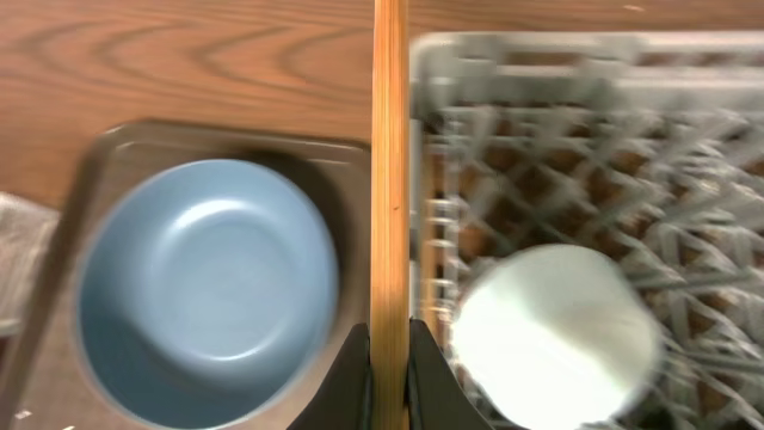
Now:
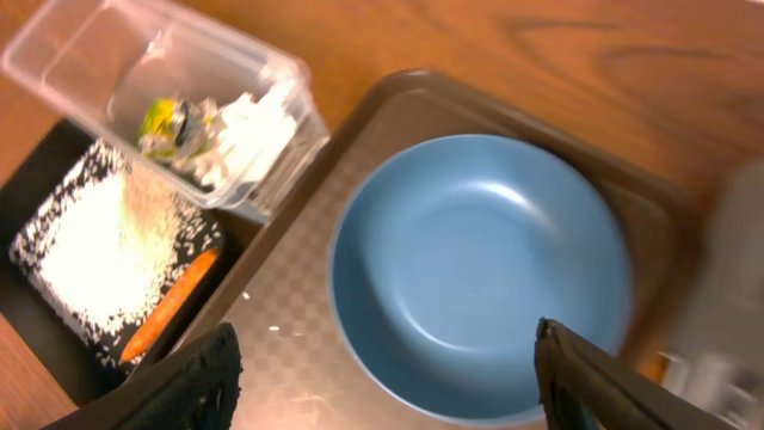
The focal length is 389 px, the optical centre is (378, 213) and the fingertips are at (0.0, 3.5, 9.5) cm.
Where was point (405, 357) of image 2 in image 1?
[197, 388]
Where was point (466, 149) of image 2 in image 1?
[176, 182]
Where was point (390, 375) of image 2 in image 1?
[185, 416]
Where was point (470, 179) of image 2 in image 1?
[194, 205]
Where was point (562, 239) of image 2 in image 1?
[285, 224]
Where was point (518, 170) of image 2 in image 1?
[226, 182]
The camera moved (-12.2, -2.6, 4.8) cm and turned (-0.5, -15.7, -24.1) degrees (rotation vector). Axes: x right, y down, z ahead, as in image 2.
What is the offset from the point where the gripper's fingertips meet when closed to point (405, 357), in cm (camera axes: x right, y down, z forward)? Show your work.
Match in image 1: (197, 388)
Lens distortion: small
Corrected for the turn = (197, 388) rotated by (0.5, 15.7, 24.1) degrees = (265, 308)
Parallax in x = 265 − 405 = -140 px
Pixels from centre = 265 − 378 = -113 px
Depth = (focal length × move right − pixels from centre × move ahead) ÷ parallax = (389 × (-12.2) − (-113) × 4.8) ÷ (-140) = (-4745.8 − (-542.4)) ÷ (-140) = -4203.4 ÷ (-140) = 30.0 cm
Right of the camera = (x − centre x) × depth ÷ focal length = (405 − 378) × 30.0 ÷ 389 = 2.1 cm
Down from the camera = (y − centre y) × depth ÷ focal length = (357 − 213) × 30.0 ÷ 389 = 11.1 cm
Offset = (right, down, depth) − fingertips = (2.1, 11.1, 30.0) − (0.0, 3.5, 9.5) = (2.1, 7.6, 20.5) cm
If I closed now, would that point be between the fingertips? no
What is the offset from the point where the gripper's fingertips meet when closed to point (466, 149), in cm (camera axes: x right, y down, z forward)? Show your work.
Match in image 1: (176, 182)
Lens distortion: small
Corrected for the turn = (176, 182) rotated by (0.5, 15.7, 24.1) degrees = (322, 130)
Parallax in x = 322 − 466 = -144 px
Pixels from centre = 322 − 378 = -56 px
Depth = (focal length × move right − pixels from centre × move ahead) ÷ parallax = (389 × (-12.2) − (-56) × 4.8) ÷ (-144) = (-4745.8 − (-268.8)) ÷ (-144) = -4477 ÷ (-144) = 31.1 cm
Right of the camera = (x − centre x) × depth ÷ focal length = (466 − 378) × 31.1 ÷ 389 = 7.0 cm
Down from the camera = (y − centre y) × depth ÷ focal length = (149 − 213) × 31.1 ÷ 389 = -5.1 cm
Offset = (right, down, depth) − fingertips = (7.0, -5.1, 31.1) − (0.0, 3.5, 9.5) = (7.0, -8.6, 21.6) cm
If I closed now, would that point be between the fingertips? no
